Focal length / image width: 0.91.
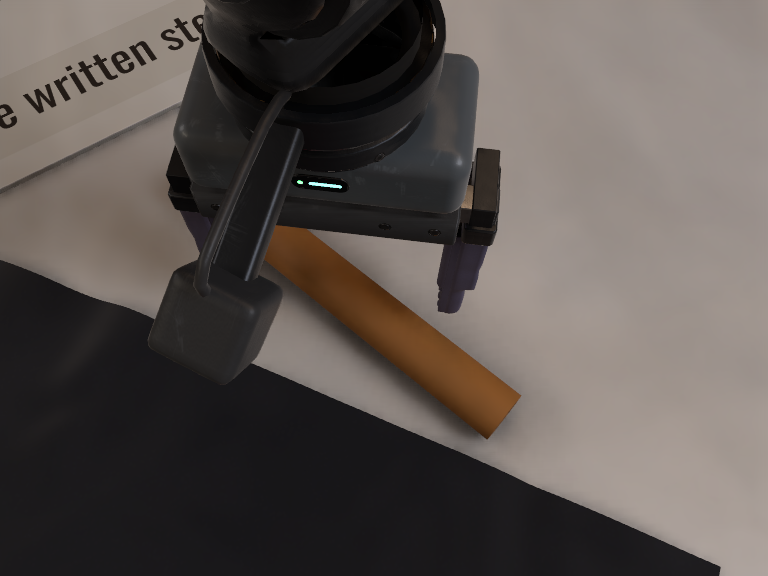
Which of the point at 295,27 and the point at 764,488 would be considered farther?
the point at 764,488

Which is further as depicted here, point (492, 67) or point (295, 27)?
point (492, 67)

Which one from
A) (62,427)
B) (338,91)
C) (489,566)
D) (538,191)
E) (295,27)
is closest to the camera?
(295,27)

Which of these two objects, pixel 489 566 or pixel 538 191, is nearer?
pixel 489 566

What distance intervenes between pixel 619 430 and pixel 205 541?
21.4cm

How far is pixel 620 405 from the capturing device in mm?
366

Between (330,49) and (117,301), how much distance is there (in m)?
0.257

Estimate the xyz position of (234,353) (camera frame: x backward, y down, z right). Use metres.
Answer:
(-0.171, 0.016, -0.037)

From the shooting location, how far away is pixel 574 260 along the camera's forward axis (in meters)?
0.402

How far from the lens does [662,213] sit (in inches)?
16.38

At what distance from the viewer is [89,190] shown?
41.8 cm

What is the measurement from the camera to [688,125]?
1.455ft

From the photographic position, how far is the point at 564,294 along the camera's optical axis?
1.289 feet

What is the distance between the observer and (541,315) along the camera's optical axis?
38.7cm

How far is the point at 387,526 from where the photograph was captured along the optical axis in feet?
1.109

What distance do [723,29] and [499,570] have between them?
0.387 meters

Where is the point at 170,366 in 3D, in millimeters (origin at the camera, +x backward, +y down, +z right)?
(-371, 42, -113)

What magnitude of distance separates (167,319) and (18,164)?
0.311m

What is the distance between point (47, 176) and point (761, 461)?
43.0cm

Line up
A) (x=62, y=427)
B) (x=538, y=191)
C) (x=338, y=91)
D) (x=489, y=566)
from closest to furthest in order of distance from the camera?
(x=338, y=91), (x=489, y=566), (x=62, y=427), (x=538, y=191)

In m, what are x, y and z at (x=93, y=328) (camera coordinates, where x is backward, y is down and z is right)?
(-0.377, 0.022, -0.157)

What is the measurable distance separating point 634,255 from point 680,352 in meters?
0.061

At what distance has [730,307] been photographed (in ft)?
1.282
